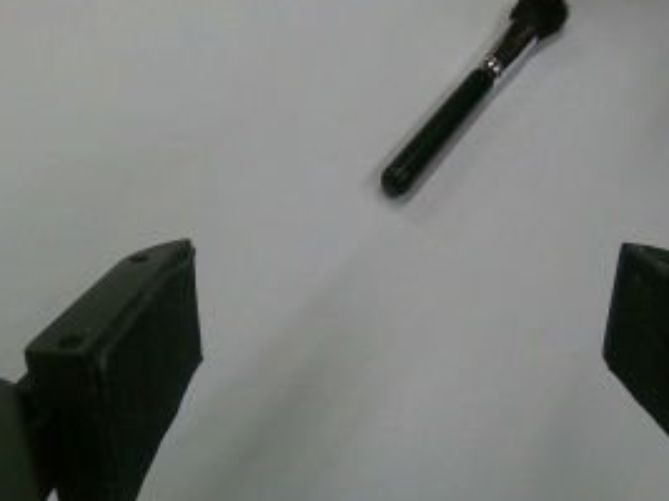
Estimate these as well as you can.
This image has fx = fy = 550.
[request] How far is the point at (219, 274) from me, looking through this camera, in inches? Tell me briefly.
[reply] 6.9 in from the camera.
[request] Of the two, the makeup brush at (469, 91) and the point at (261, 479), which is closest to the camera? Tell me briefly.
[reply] The point at (261, 479) is nearer.
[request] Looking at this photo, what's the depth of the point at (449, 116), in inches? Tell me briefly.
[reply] The depth is 8.4 in.
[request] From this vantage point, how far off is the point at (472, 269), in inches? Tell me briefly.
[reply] The depth is 7.5 in.
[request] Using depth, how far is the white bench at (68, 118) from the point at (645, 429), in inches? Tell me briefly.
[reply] Close to 8.7 in.
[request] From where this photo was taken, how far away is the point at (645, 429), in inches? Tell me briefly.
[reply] About 6.7 in from the camera.
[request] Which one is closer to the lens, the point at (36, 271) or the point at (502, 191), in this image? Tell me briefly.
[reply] Pretty sure it's the point at (36, 271).
